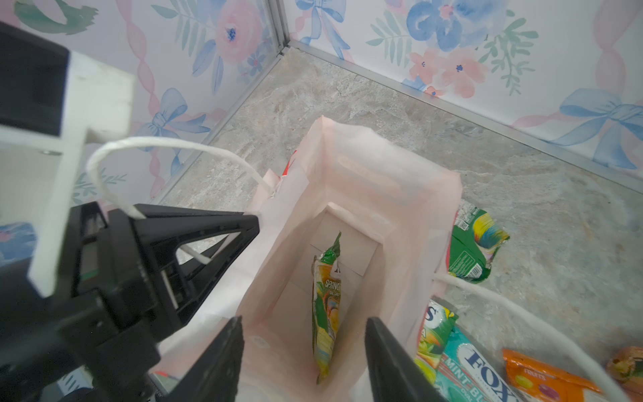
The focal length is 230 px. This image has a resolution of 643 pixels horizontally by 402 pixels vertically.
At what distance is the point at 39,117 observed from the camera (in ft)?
0.265

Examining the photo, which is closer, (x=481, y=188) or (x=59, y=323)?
(x=59, y=323)

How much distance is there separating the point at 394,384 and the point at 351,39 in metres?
0.623

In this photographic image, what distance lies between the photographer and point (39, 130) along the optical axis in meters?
0.081

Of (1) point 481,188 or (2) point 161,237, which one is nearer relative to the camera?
(2) point 161,237

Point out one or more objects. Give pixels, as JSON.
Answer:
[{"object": "green packet", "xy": [325, 314]}]

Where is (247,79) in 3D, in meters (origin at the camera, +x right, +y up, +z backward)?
(-0.159, 0.321, -0.635)

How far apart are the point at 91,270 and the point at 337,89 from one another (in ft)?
1.796

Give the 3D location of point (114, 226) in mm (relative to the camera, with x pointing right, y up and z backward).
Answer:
(-99, -13, -119)

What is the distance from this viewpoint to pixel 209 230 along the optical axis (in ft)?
0.476

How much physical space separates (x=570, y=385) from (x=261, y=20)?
0.841 m

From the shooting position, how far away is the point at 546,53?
1.144ft

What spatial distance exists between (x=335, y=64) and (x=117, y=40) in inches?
17.26

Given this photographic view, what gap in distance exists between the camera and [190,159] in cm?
56.1

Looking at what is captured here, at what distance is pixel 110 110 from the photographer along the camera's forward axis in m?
0.092

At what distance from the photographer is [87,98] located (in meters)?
0.087

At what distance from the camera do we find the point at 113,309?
0.297 ft
